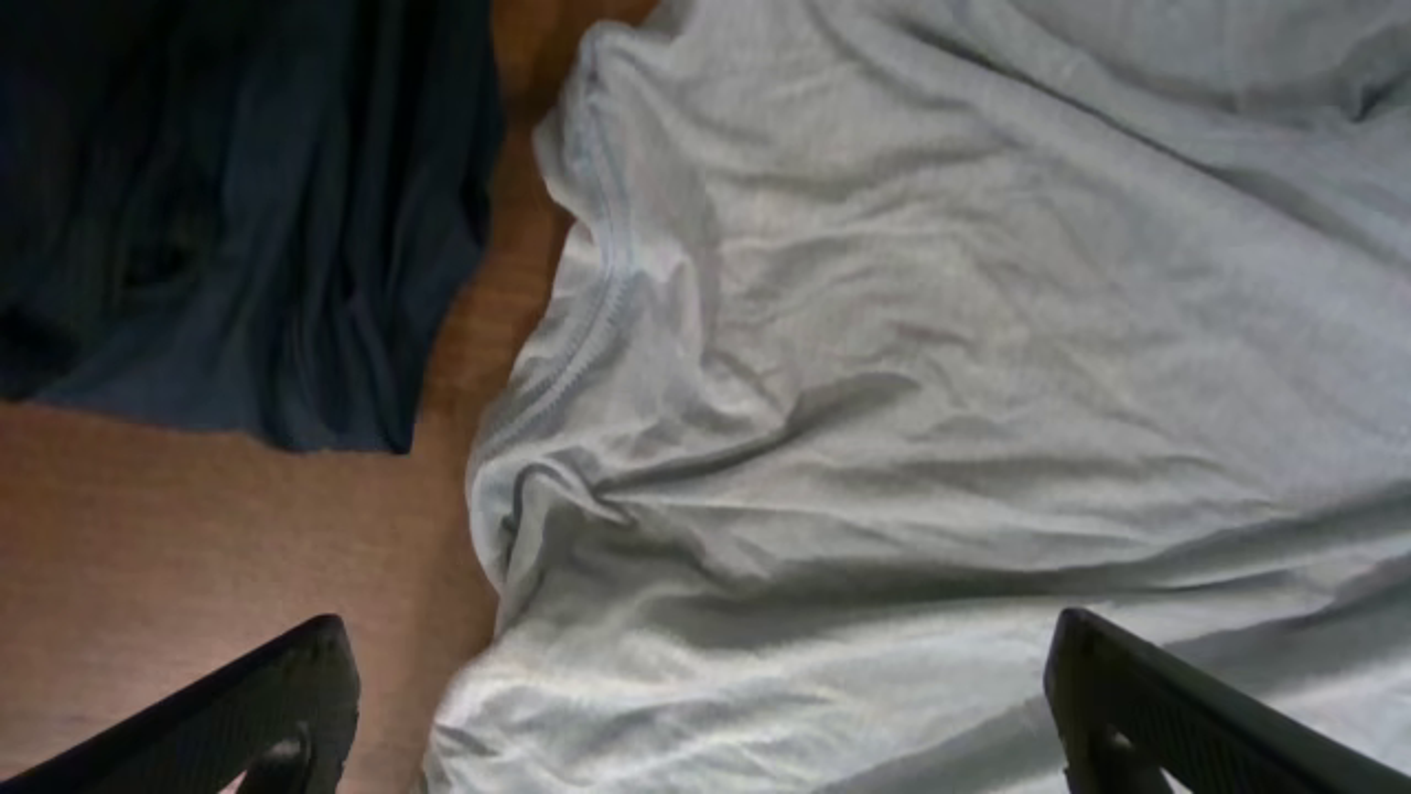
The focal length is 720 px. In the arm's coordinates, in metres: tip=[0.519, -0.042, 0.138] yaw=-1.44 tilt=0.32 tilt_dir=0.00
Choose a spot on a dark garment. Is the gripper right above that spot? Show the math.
Dark garment: pixel (252, 140)
Where the gripper would land: (685, 442)
Gap right in the picture ~ -0.106 m
Gap up in the picture ~ 0.085 m
Picture right, in the arm's axes = (cos(yaw), sin(yaw)) = (cos(-1.44), sin(-1.44)) = (0.130, -0.991)
Picture up, in the arm's axes = (-sin(yaw), cos(yaw)) = (0.991, 0.130)
Move = gap right * picture right + gap up * picture up = -0.106 * (0.130, -0.991) + 0.085 * (0.991, 0.130) = (0.070, 0.116) m
Goal = tip + move = (0.519, -0.042) + (0.070, 0.116) = (0.589, 0.074) m
Distance to move = sqrt(0.070**2 + 0.116**2) = 0.135 m
Lined up (within 0.02 m)? 0.135 >= 0.02, so no
